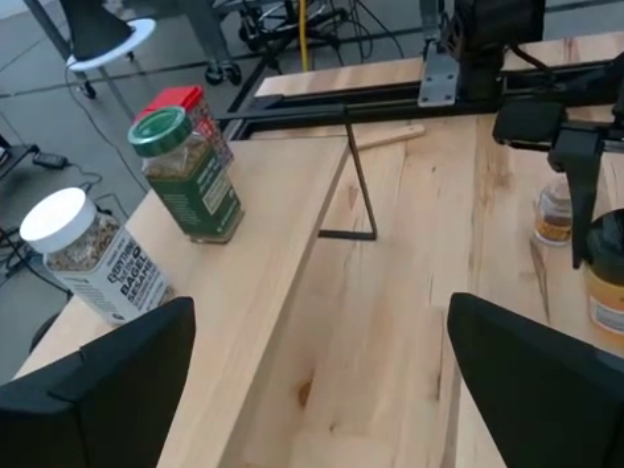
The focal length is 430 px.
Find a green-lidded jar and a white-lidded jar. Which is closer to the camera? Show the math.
Green-lidded jar: at (184, 169), depth ≈ 30.4 cm
White-lidded jar: at (98, 262), depth ≈ 26.7 cm
Comparison: 26.7 < 30.4
Closer: white-lidded jar
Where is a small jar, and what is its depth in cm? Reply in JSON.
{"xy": [554, 214], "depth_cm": 40.9}
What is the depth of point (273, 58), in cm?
272.7
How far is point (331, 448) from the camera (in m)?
0.365
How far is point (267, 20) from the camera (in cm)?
282.8
